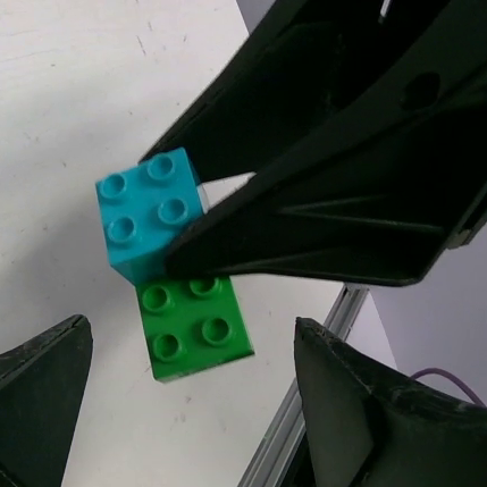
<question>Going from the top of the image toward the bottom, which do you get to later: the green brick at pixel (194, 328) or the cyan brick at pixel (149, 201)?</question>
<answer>the green brick</answer>
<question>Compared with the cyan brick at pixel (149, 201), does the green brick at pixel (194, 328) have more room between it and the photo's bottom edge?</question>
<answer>no</answer>
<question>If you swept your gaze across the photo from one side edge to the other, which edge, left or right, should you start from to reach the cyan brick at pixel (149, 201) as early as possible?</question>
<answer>left</answer>
